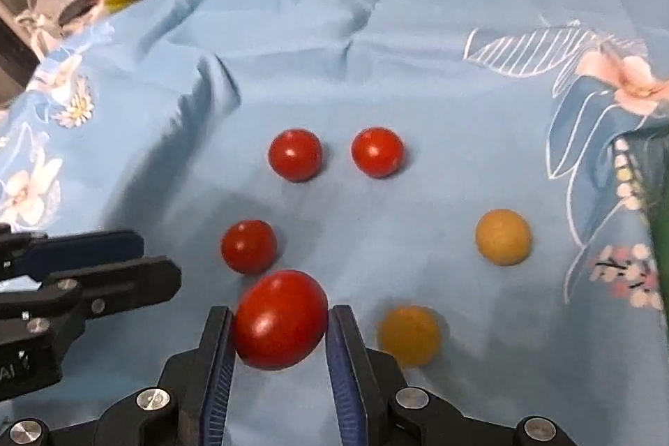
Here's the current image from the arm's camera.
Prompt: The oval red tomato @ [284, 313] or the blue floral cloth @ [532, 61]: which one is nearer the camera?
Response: The oval red tomato.

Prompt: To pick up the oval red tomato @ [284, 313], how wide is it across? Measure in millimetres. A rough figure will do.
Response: Around 29 millimetres, I'd say.

